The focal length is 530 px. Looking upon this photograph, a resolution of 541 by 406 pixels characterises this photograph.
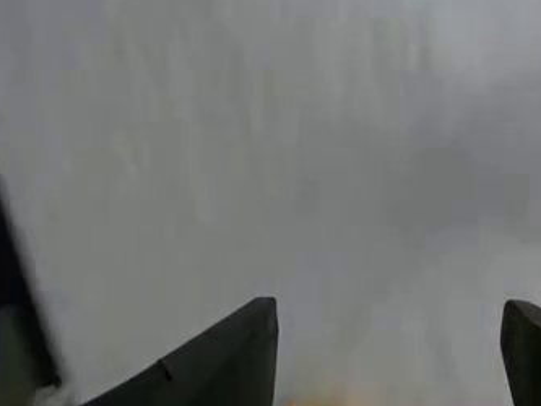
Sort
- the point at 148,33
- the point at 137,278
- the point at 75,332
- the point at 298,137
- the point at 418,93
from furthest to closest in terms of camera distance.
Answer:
the point at 75,332 > the point at 137,278 > the point at 148,33 > the point at 298,137 > the point at 418,93

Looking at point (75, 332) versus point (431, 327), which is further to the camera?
point (75, 332)

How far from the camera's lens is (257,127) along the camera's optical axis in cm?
22.5

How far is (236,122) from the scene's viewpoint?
0.229 metres

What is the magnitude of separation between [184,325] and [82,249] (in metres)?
0.067

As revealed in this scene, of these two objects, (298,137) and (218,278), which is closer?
(298,137)

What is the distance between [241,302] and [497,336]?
0.112 meters

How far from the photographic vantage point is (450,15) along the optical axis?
0.181 metres

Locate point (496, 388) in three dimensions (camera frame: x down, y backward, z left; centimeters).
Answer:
(7.2, -19.4, -8.7)

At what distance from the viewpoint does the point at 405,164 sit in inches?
7.76

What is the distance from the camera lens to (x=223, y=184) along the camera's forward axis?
0.237 m

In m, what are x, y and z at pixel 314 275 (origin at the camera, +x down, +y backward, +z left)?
(0.030, -0.224, -0.019)

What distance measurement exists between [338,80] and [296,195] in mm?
49

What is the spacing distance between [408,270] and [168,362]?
0.143m

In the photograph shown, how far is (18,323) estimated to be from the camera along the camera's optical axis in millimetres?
316

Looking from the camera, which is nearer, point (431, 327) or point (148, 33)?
point (431, 327)

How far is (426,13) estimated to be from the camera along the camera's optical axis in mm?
185

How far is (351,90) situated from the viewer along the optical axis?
20.2cm

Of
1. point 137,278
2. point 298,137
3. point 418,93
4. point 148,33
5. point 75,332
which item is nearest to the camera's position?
point 418,93

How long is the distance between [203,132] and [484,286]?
13.1 centimetres

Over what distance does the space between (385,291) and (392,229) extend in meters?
0.026

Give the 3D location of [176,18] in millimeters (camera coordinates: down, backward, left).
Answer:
(-75, -234, 37)

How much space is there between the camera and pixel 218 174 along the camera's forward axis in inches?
9.35
